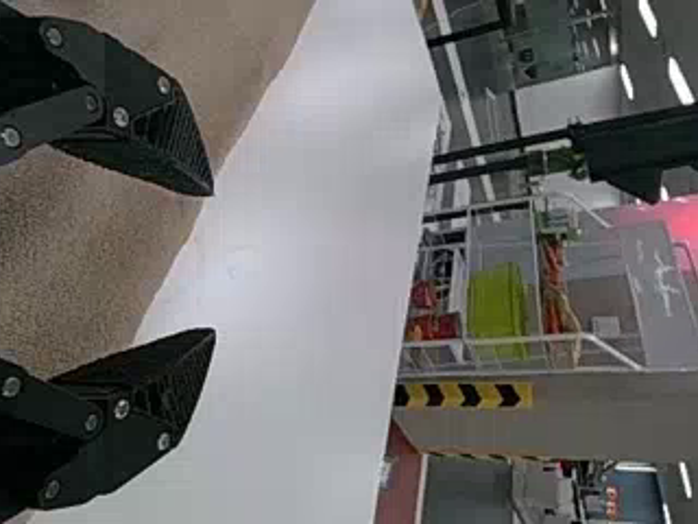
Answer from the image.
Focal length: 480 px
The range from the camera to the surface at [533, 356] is 174.5 cm.
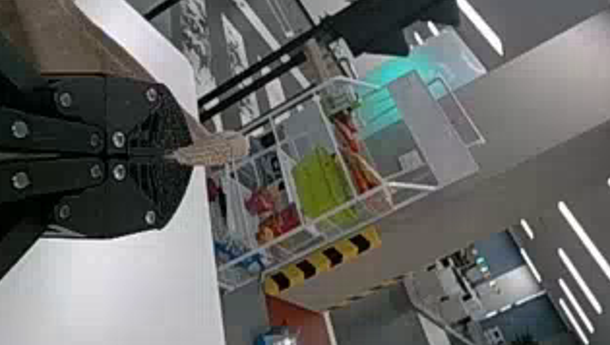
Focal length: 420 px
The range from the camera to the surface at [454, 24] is 240.1 cm.
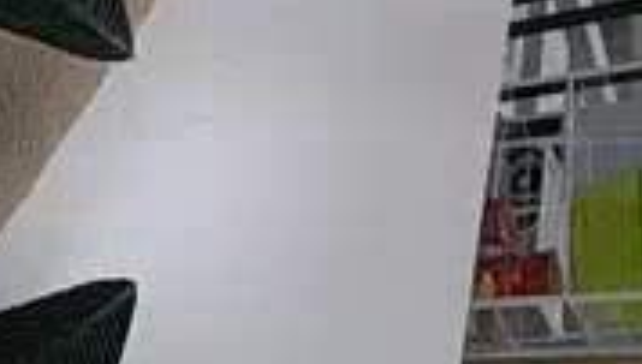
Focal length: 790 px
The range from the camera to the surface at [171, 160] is 39.2 cm.
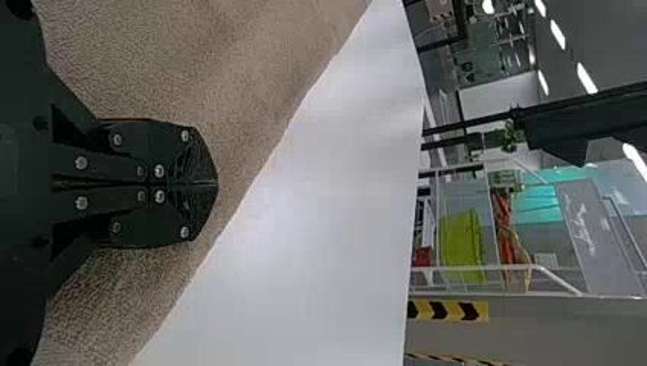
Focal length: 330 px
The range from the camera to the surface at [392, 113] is 71.4 cm.
